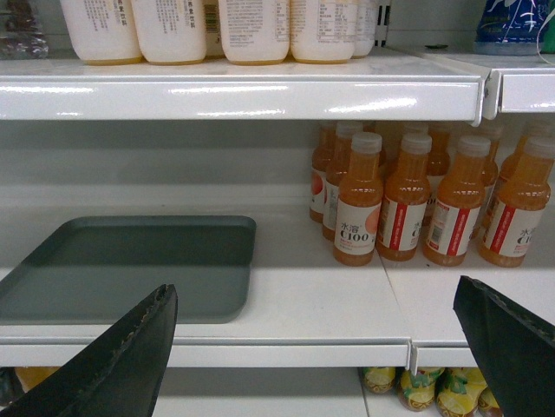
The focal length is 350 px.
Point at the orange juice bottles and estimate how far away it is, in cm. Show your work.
Location: (408, 204)
Edges: (396, 261), (417, 131)
Size in pixels = sqrt((417 - 396)^2 + (261 - 131)^2) = 132 px
Physical size ≈ 19.7 cm
Depth = focal length * physical size / size in pixels = 350 * 19.7 / 132 = 52.2 cm
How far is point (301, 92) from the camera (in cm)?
26.9
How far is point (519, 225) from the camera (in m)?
0.487
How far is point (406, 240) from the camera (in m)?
0.518
